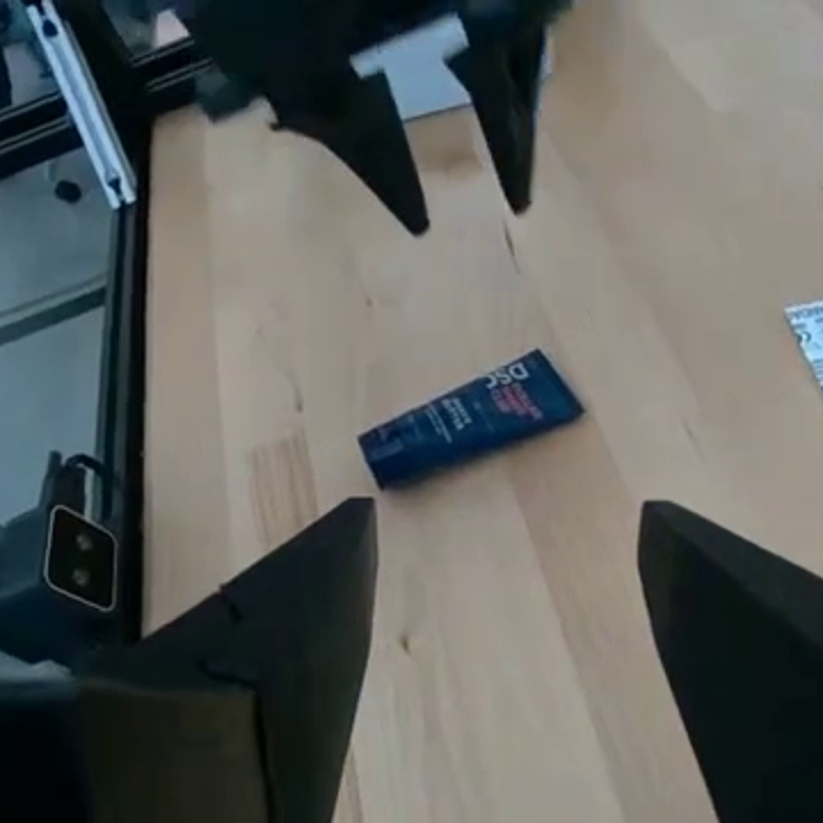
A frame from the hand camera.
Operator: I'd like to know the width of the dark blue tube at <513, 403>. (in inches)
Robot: 1.3 inches
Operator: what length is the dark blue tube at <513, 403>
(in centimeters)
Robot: 10.0 centimeters
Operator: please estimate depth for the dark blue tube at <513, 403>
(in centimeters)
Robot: 35.4 centimeters
